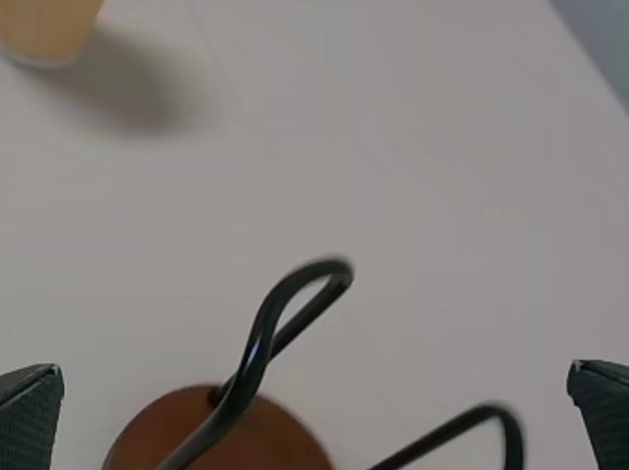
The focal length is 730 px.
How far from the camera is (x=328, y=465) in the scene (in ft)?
0.967

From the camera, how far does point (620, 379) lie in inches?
3.78

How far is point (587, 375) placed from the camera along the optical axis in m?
0.103

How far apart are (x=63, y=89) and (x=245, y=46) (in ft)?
0.400

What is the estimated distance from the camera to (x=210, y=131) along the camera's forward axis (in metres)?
0.380

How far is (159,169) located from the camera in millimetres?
348

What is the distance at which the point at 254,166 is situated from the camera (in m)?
0.381

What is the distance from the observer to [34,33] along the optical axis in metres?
0.340

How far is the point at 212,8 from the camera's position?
1.420 feet

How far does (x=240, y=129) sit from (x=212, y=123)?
16 mm

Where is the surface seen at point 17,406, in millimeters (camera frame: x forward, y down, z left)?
(80, 20, 35)

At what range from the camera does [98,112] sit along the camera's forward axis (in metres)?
0.348

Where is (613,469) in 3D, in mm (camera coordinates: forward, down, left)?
(96, 31, -39)

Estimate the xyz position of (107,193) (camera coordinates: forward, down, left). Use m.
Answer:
(0.325, -0.019, 0.094)
